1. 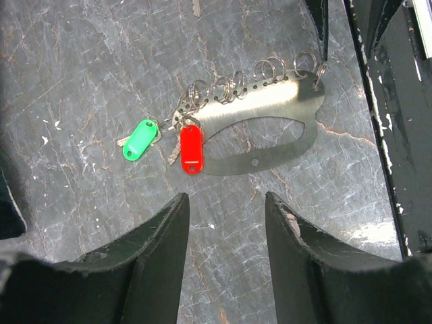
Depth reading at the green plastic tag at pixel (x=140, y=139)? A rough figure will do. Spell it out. Thirty-one centimetres.
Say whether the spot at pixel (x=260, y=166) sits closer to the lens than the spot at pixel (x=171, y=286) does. No.
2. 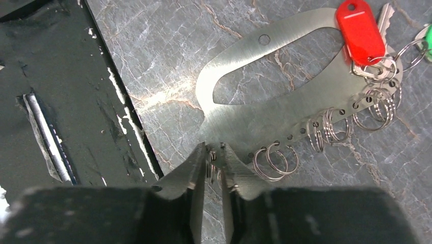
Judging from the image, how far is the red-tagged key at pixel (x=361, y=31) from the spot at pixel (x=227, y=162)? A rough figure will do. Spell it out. Thirteen centimetres.
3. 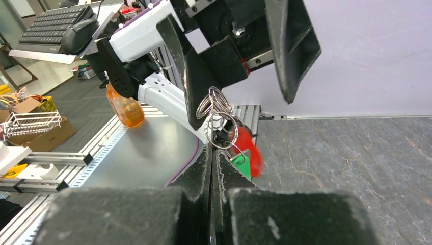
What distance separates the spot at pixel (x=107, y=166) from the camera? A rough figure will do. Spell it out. Sixty-six centimetres.
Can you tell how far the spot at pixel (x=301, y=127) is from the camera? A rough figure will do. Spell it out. Sixty-four centimetres.
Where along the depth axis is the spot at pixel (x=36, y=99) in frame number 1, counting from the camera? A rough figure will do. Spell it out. Thirty-six centimetres.
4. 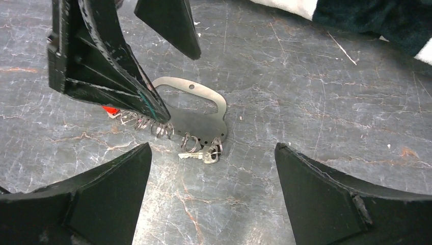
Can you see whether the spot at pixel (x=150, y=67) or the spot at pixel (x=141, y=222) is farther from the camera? The spot at pixel (x=150, y=67).
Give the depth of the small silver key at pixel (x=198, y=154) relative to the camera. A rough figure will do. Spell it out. Twenty-nine centimetres.
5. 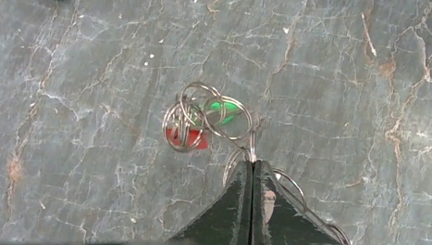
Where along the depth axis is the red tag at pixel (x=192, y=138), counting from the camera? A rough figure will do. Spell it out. Twenty-nine centimetres.
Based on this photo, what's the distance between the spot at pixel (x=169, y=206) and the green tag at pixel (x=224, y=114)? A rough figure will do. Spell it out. Eight centimetres.
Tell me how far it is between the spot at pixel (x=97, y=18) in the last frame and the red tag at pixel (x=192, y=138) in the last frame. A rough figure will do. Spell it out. Thirteen centimetres.
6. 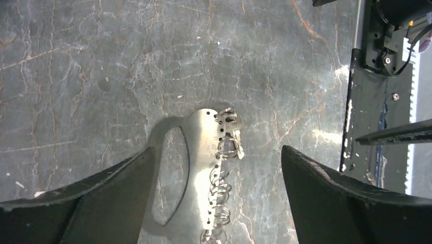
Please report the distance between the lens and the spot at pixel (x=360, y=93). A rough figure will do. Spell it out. Thirty-one centimetres.
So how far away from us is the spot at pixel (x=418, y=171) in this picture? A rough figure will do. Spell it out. Thirty-three centimetres.
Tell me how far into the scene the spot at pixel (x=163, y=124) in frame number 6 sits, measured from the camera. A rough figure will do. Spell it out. Twenty-four centimetres.
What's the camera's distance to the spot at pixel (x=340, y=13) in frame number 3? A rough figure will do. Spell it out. Fifty-six centimetres.
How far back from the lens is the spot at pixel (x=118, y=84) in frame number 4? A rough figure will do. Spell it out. Sixteen centimetres.
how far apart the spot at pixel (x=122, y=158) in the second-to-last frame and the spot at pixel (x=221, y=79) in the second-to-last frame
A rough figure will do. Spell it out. Nine centimetres.
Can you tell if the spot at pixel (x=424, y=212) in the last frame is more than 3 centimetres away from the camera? Yes.
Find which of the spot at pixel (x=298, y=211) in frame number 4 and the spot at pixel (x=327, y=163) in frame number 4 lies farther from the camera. The spot at pixel (x=327, y=163) in frame number 4.
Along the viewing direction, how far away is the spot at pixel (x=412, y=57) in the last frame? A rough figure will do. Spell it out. Thirty-four centimetres.
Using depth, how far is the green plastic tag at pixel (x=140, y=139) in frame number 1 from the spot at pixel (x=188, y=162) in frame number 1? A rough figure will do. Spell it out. Six centimetres.
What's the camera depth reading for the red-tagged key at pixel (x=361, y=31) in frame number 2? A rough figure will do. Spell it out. Fifteen centimetres.
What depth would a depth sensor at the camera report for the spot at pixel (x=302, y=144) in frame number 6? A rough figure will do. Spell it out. Twenty-eight centimetres.
